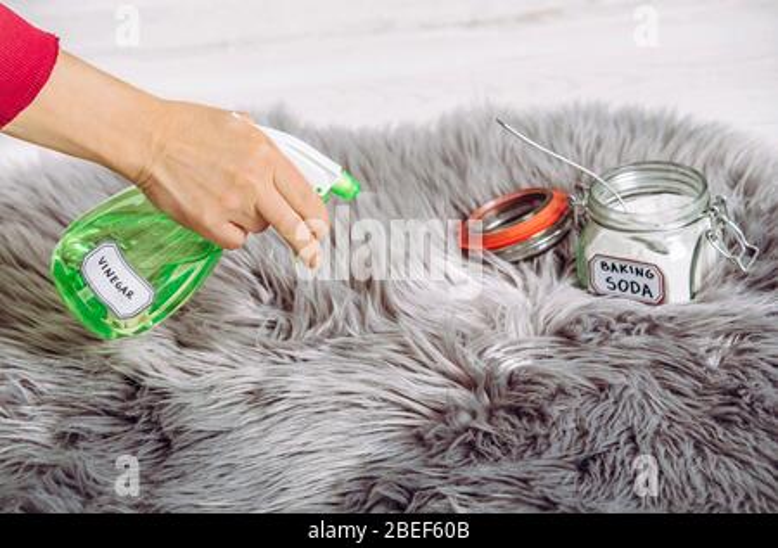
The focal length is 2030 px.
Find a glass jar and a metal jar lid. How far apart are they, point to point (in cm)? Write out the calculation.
Glass jar: at (654, 234), depth ~ 146.4 cm
Metal jar lid: at (519, 223), depth ~ 152.7 cm
Offset in the image plane ~ 9.4 cm
Depth offset = 152.7 - 146.4 = 6.3 cm
Straight-line distance = sqrt(offset in the image plane**2 + depth offset**2) = sqrt(9.4**2 + 6.3**2) = 11.3 cm
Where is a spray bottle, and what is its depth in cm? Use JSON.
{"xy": [156, 253], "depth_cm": 147.9}
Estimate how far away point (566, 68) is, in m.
1.85
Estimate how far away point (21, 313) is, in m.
1.52
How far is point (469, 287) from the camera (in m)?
1.50
